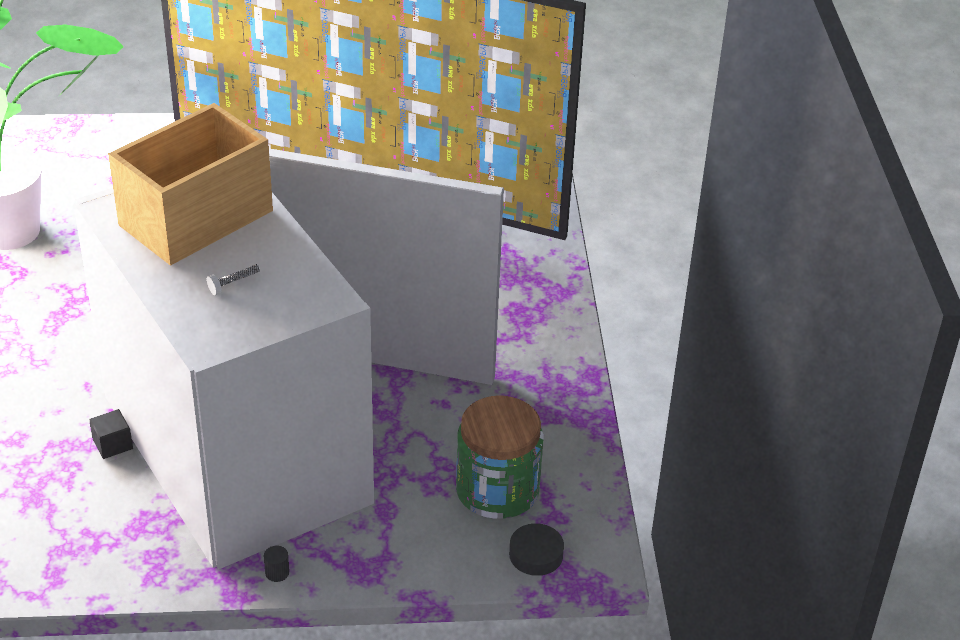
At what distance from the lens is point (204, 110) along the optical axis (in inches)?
64.82

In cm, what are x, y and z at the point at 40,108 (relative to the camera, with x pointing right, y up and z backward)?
(-99.9, 48.1, -382.3)

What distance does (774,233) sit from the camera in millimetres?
1996

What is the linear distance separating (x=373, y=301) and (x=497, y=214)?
200 mm

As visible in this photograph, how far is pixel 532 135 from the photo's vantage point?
1.87m

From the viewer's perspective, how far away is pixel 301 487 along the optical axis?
1665 mm

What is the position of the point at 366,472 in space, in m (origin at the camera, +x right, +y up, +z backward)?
(-0.115, -0.155, -1.706)

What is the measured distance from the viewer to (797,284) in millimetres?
1896

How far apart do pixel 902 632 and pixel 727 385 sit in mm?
749

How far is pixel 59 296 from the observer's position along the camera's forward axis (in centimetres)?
197.2

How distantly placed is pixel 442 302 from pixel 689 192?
192.5 centimetres

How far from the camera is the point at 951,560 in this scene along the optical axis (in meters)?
2.89

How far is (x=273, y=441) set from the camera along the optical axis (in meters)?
1.60

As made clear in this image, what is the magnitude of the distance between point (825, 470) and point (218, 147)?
722 mm

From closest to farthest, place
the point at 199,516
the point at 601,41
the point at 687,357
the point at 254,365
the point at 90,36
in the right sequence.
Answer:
the point at 254,365
the point at 199,516
the point at 90,36
the point at 687,357
the point at 601,41

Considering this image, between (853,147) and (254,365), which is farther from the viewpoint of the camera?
(853,147)

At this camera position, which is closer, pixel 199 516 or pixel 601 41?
pixel 199 516
